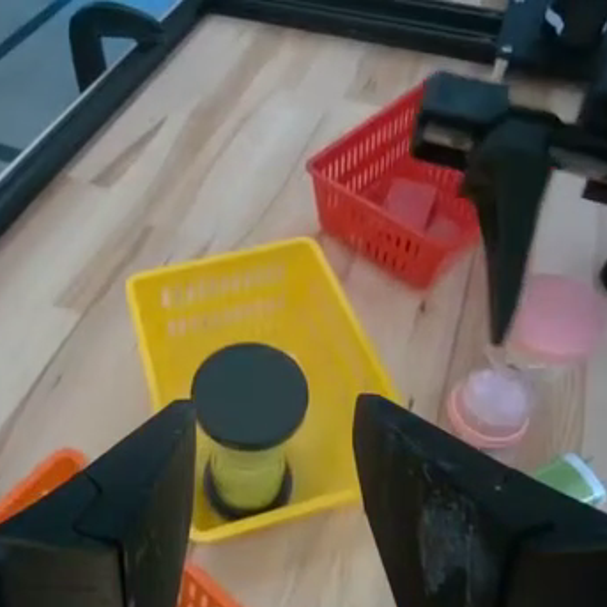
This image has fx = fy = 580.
1. If your gaze crosses the photo side to side and lands on the black-capped cylinder @ [246, 425] later than the pink hourglass-like cylinder @ [526, 361], which edge is it heading toward, right or left?
left
2. Which way should the pink hourglass-like cylinder @ [526, 361] slide to get farther from the centre of the photo, right or left?
right
